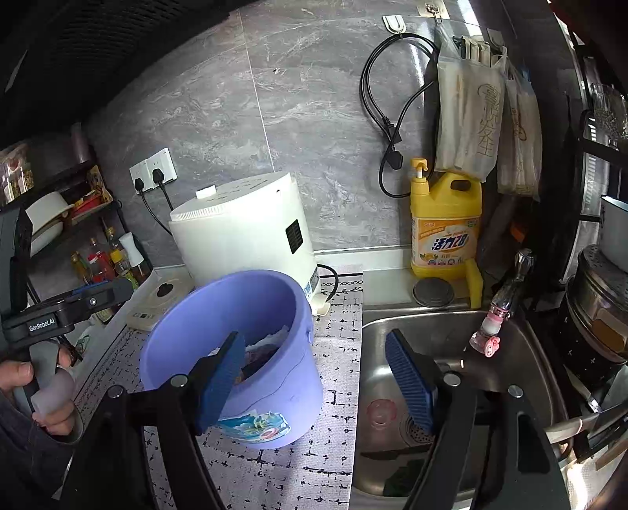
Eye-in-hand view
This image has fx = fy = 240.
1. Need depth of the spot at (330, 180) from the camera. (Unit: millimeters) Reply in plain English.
The estimated depth of the spot at (330, 180) from the camera is 463 mm.
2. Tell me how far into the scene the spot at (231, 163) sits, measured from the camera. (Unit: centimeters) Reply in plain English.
The distance between the lens and the spot at (231, 163) is 47 cm.
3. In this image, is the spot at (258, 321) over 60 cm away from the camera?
No.
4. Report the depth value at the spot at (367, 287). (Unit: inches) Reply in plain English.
In camera coordinates, the spot at (367, 287) has a depth of 20 in.
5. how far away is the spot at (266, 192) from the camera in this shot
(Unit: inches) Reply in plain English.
In camera coordinates, the spot at (266, 192) has a depth of 12 in.
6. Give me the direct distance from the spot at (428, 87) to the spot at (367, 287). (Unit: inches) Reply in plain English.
The Euclidean distance from the spot at (428, 87) to the spot at (367, 287) measures 17 in.
